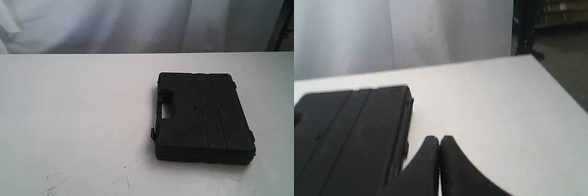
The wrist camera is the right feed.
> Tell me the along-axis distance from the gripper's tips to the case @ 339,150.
That'd be 20.5 cm.
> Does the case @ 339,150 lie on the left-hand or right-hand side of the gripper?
The answer is left.
